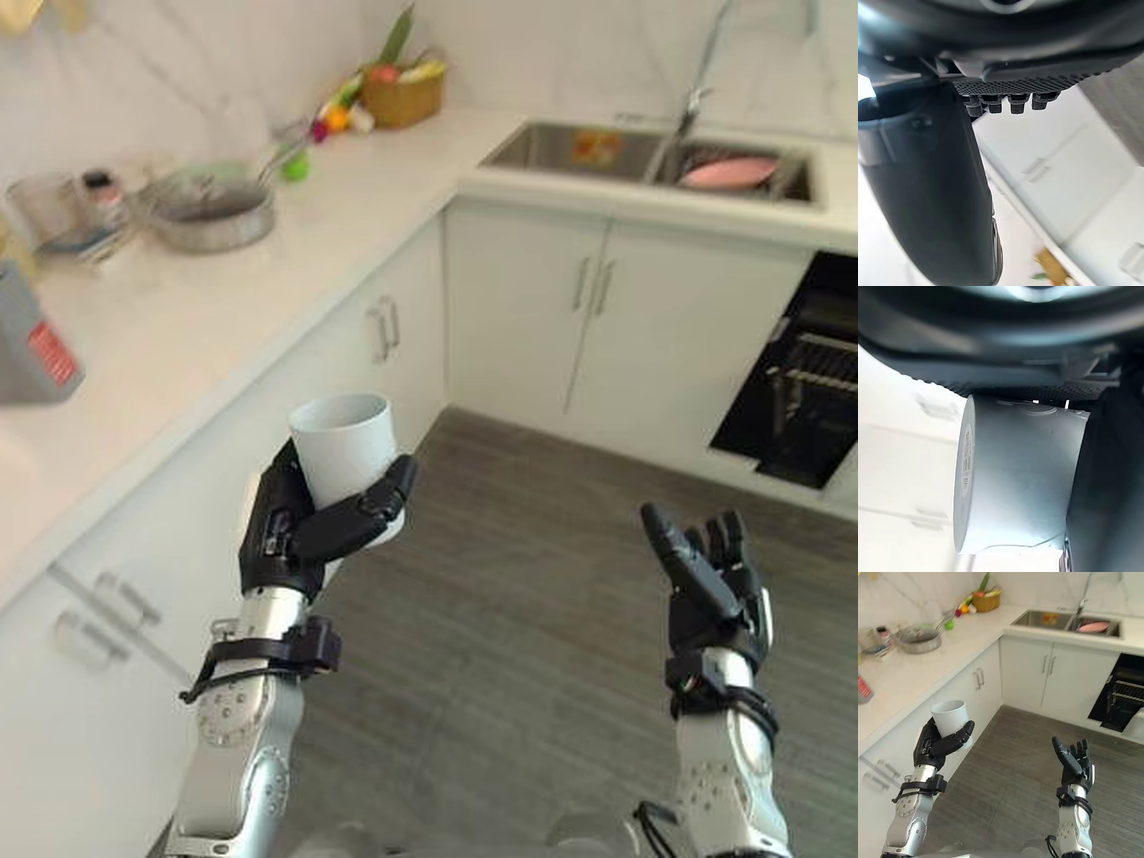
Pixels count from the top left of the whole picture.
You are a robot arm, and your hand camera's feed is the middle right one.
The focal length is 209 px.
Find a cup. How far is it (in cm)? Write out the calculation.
Pixel: (1015, 482)
Opposite edges: (1004, 545), (1027, 404)
Span in pixels = √((1027 − 1004)² + (545 − 404)²) = 143 px
Real span ≈ 5.5 cm
Depth = focal length × real span ÷ span in pixels = 209 × 5.5 ÷ 143 = 8.0 cm
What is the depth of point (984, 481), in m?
0.072
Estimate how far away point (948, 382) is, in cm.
6.9
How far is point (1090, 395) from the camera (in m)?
0.077
